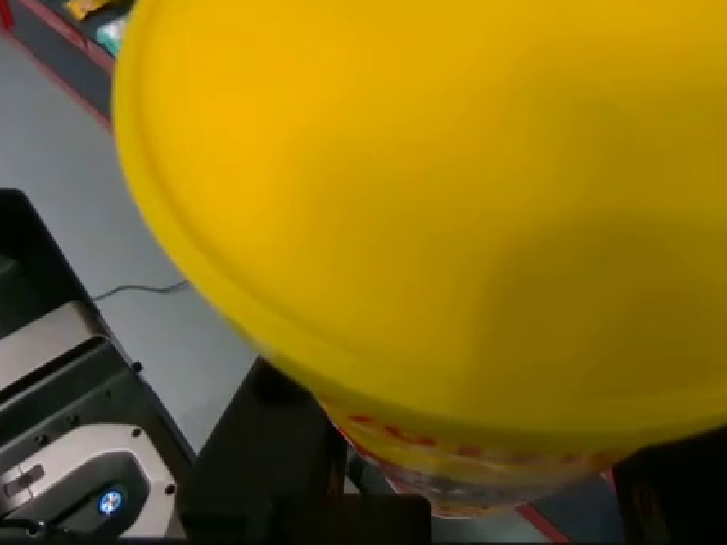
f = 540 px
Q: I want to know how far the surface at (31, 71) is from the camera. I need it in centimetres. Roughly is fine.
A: 213
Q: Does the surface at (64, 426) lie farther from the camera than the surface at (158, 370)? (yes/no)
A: no
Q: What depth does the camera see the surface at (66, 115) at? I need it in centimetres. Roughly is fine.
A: 198
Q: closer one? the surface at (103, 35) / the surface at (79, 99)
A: surface at (103, 35)
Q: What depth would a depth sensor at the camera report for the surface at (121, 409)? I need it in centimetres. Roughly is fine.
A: 50
